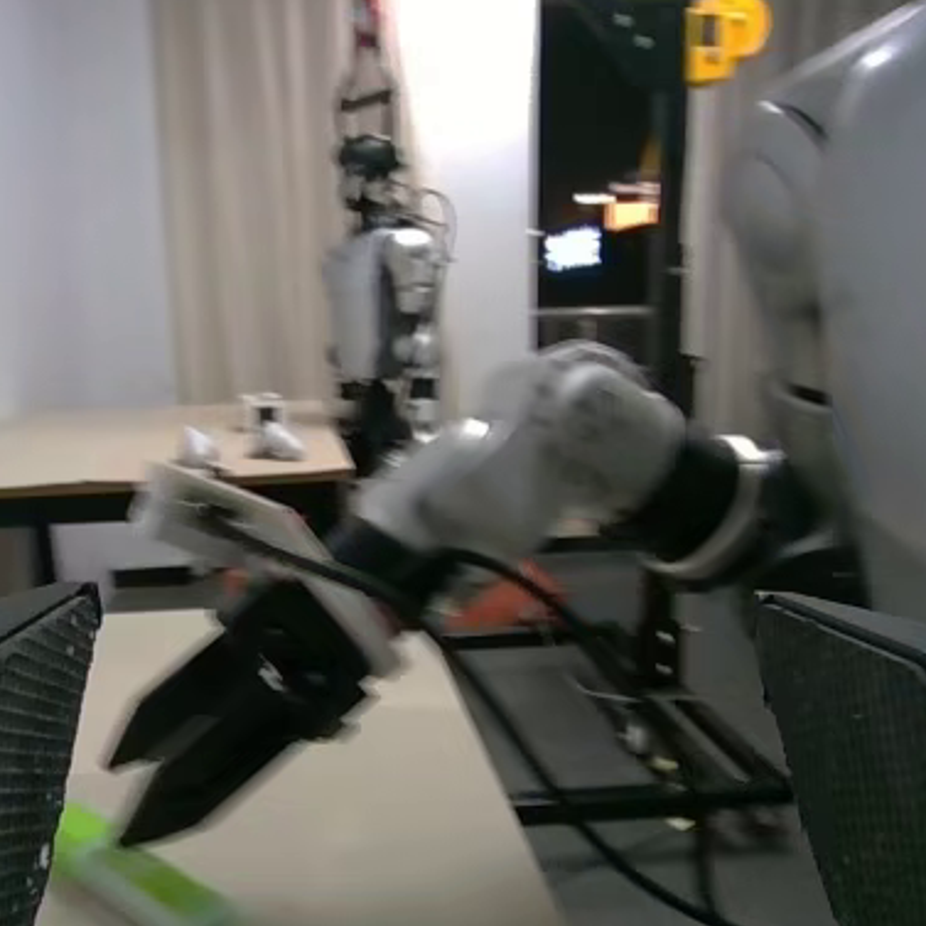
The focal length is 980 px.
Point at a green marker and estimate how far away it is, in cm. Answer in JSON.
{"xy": [138, 878], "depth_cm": 37.7}
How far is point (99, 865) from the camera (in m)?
0.388
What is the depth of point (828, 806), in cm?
8.8
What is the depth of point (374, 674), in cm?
34.9
